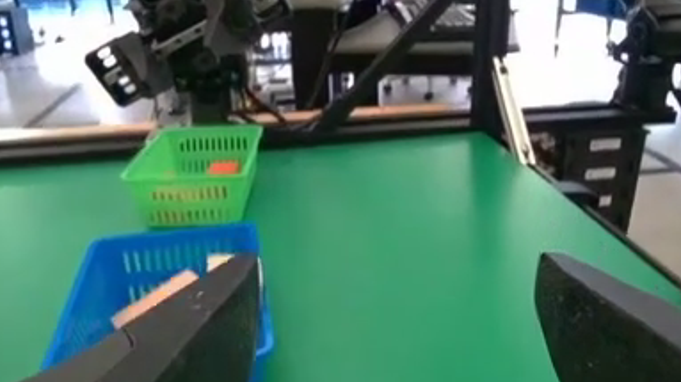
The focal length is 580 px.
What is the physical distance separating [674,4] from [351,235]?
549mm

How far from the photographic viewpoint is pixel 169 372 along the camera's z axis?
6.6 centimetres

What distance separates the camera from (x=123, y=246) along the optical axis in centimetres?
40.2

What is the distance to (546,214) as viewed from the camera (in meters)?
0.536

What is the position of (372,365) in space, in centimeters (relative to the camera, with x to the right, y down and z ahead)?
(2.0, 10.8, 35.7)

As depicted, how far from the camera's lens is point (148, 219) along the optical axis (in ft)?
1.745

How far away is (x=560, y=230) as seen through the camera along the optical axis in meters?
0.506

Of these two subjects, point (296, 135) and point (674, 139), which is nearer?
point (296, 135)

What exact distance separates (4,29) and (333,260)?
5.116 m

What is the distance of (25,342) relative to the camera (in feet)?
1.275

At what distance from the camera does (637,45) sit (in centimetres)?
76.5

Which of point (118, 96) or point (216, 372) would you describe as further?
point (118, 96)

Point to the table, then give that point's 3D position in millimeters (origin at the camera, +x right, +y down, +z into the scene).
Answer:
[377, 256], at (31, 55, 479)

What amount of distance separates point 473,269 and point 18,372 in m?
0.326

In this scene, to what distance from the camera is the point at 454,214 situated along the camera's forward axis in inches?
21.42

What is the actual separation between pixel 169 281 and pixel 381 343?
0.501 ft

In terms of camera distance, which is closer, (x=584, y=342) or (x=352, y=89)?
(x=584, y=342)

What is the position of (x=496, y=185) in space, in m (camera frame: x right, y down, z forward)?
(0.164, -0.006, 0.602)
